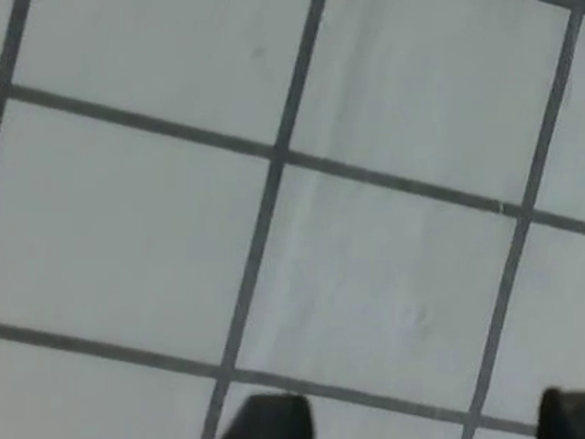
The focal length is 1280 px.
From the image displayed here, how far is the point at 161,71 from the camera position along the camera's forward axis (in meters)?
0.218

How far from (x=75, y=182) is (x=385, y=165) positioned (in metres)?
0.054

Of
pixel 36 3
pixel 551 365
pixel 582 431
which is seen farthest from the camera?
pixel 551 365

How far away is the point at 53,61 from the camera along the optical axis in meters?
0.215

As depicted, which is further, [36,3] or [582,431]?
[36,3]

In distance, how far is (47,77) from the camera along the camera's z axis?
215mm

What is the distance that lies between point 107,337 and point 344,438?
0.047m

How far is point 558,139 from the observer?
23.3 centimetres

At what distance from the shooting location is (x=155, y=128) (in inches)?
8.62

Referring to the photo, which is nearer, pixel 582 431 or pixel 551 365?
pixel 582 431

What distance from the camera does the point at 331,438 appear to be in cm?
23.4

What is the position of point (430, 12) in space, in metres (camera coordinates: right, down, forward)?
(0.025, -0.037, 0.225)

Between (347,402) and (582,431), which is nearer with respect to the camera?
(582,431)

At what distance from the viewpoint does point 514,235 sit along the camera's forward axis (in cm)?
23.4

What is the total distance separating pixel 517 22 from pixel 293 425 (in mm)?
138

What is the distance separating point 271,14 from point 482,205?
52 mm

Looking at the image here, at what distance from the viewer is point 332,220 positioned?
22.8cm

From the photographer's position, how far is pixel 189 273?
0.737 ft

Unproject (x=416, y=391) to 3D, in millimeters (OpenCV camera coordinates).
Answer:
(23, 31, 236)

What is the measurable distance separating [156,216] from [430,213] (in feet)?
0.161

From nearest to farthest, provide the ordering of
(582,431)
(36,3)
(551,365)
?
(582,431), (36,3), (551,365)

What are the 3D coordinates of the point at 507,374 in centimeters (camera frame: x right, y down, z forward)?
(4.0, 2.9, 23.8)

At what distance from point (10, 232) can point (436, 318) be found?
7.7 cm
